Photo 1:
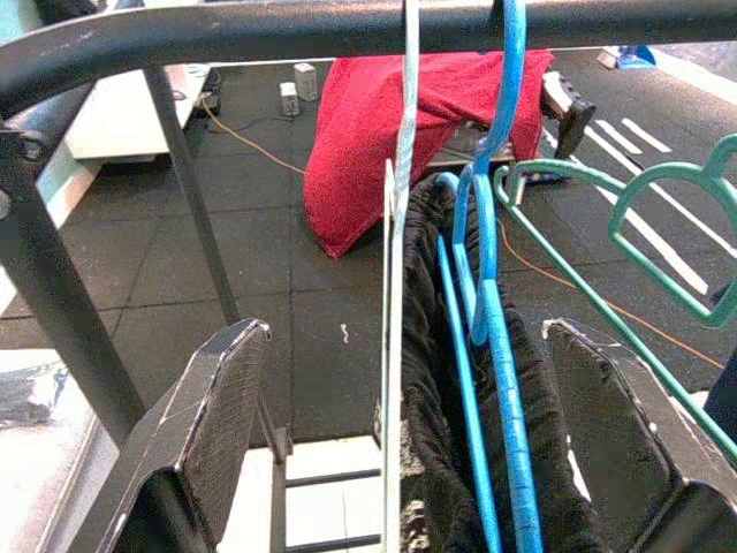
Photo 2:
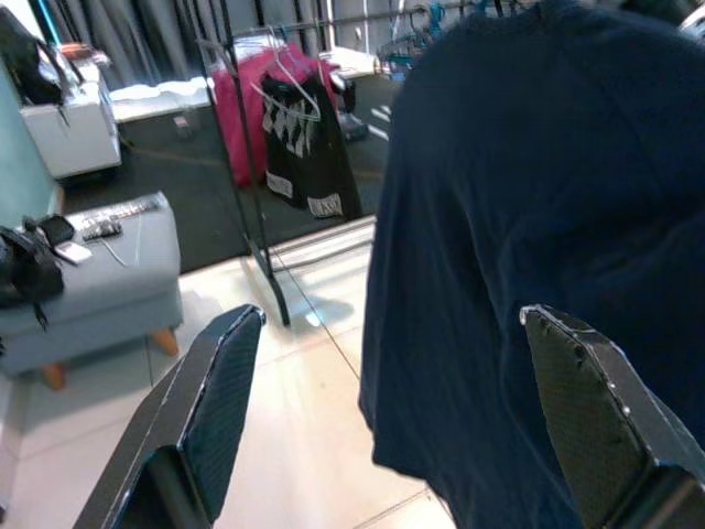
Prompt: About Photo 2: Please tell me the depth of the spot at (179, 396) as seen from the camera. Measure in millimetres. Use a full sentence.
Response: The distance between the lens and the spot at (179, 396) is 74 mm.

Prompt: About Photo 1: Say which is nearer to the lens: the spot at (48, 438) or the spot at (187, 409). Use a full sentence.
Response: Of the spot at (187, 409) and the spot at (48, 438), the one nearer the lens is the spot at (187, 409).

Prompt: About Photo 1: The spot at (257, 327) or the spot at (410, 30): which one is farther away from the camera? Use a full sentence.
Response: Of the spot at (257, 327) and the spot at (410, 30), the camera is farther from the spot at (410, 30).

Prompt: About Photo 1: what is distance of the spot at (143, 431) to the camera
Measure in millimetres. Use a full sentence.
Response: The distance between the lens and the spot at (143, 431) is 74 mm.

